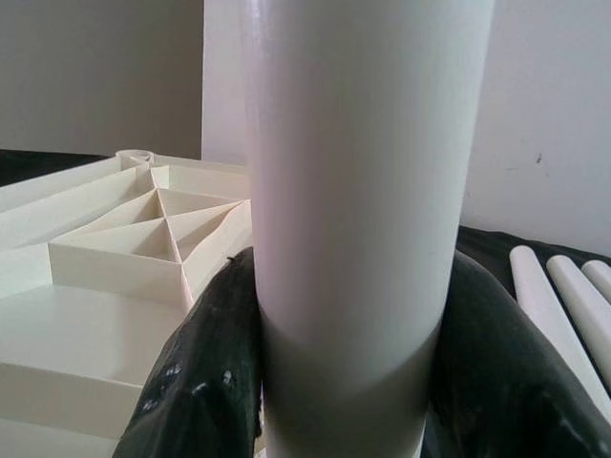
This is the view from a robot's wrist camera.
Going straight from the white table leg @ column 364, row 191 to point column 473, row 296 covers 3 centimetres.
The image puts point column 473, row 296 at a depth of 7 centimetres.
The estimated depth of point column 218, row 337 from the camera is 6 centimetres.
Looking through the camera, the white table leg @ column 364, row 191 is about 5 centimetres away.
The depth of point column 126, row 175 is 44 centimetres.
